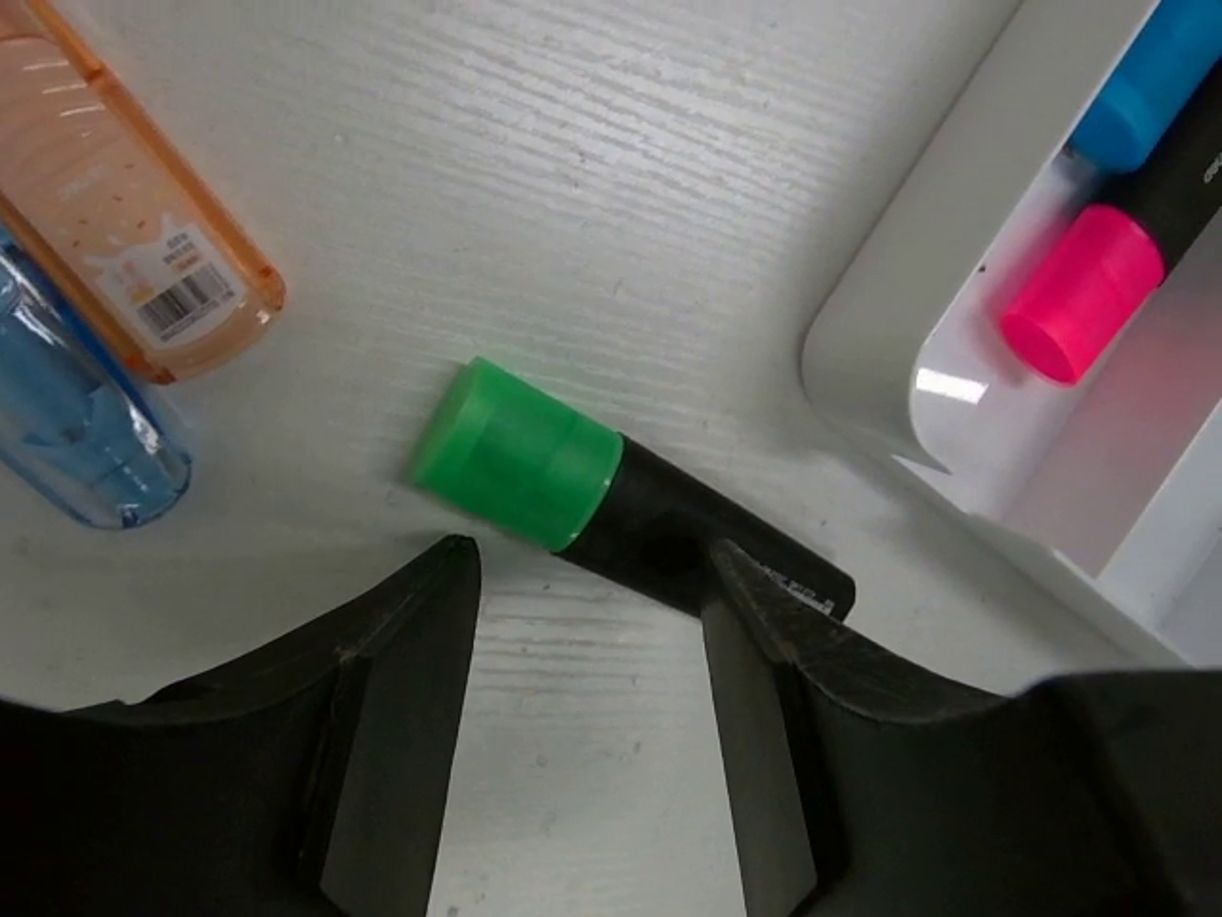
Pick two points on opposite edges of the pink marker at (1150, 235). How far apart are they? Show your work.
Physical span ≈ 2.3 cm
Edges: (1100, 194), (1179, 260)
Span in pixels = √((1179 - 1100)² + (260 - 194)²) = 103 px
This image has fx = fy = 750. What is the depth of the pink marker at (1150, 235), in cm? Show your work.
Distance = focal length × physical span / span in pixels = 750 × 2.3 / 103 = 16.7 cm
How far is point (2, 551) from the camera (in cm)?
12.5
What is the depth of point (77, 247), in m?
0.107
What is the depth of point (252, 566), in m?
0.139
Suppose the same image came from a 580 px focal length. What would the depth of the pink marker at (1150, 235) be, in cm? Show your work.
Distance = focal length × physical span / span in pixels = 580 × 2.3 / 103 = 13.0 cm
